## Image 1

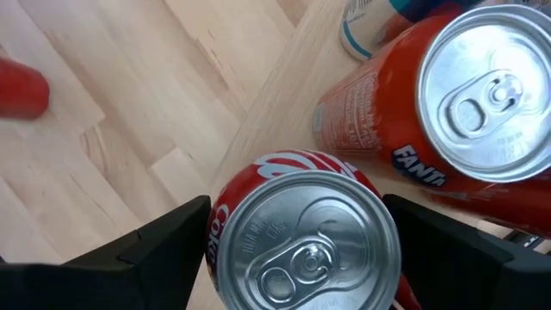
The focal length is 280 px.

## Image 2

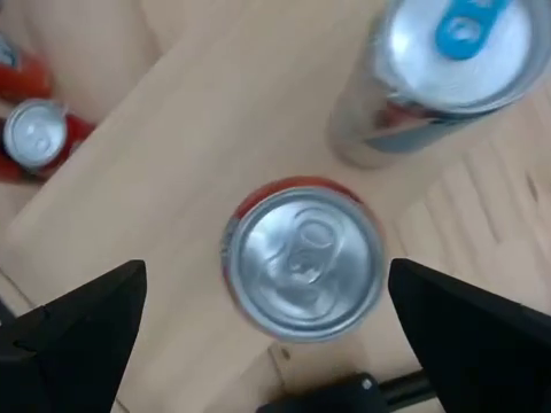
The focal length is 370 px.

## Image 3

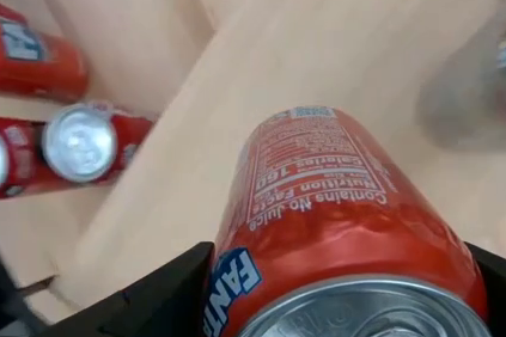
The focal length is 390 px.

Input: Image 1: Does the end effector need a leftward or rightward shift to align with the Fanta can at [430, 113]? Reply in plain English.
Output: For alignment with the Fanta can at [430, 113], the direction of travel is right.
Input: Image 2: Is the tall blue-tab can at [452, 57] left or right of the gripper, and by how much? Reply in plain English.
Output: The side offset from the fingertips to the tall blue-tab can at [452, 57] works out to 5.6 centimeters to the right.
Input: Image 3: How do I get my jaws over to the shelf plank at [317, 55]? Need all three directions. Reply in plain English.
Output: Your fingertips get to the shelf plank at [317, 55] if you move the hand 0.2 centimeters to the left, 5.0 centimeters up and 13.9 centimeters forward.
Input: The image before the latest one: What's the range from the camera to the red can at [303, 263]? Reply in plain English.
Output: Along the camera's viewing axis, the red can at [303, 263] is 13.2 centimeters out.
